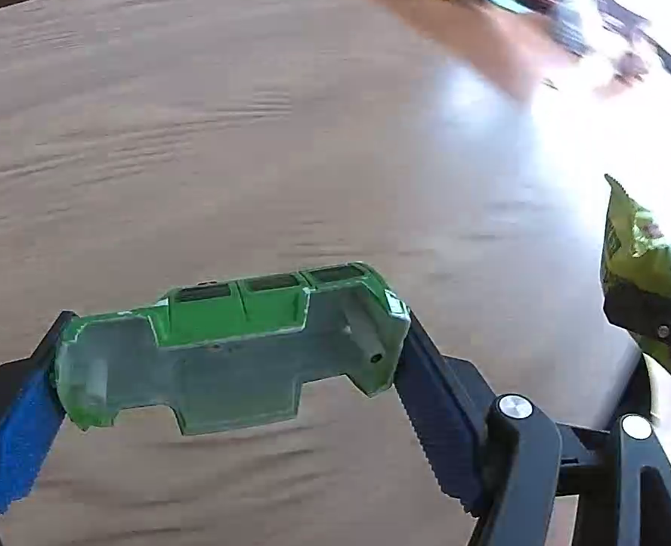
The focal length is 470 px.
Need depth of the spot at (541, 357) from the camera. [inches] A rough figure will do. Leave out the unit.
10
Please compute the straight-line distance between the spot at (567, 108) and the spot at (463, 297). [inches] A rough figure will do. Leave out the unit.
58
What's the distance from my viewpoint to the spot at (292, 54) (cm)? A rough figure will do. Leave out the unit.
34
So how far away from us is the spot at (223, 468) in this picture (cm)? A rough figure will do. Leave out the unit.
17
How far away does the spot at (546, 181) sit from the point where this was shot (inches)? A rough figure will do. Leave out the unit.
13
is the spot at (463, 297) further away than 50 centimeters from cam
no
